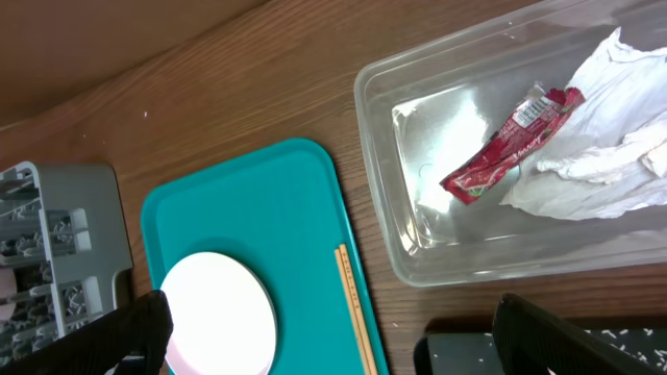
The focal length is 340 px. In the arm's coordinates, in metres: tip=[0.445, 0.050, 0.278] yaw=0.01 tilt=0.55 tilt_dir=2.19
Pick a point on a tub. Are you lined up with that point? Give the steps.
Tub: pixel (386, 208)
Where the gripper would land: (418, 223)
Error right in the picture ≈ -0.018 m
Error up in the picture ≈ 0.019 m
Picture right, in the arm's axes = (cos(yaw), sin(yaw)) = (cos(0.01), sin(0.01)) = (1.000, 0.010)
Picture up, in the arm's axes = (-sin(yaw), cos(yaw)) = (-0.010, 1.000)
Move = error right × picture right + error up × picture up = -0.018 × (1.000, 0.010) + 0.019 × (-0.010, 1.000) = (-0.018, 0.019) m
New position = tip + move = (0.445, 0.050) + (-0.018, 0.019) = (0.427, 0.069) m
Length of the move = √((-0.018)² + 0.019²) = 0.026 m
Lined up (within 0.02 m)? 0.026 ≥ 0.02, so no
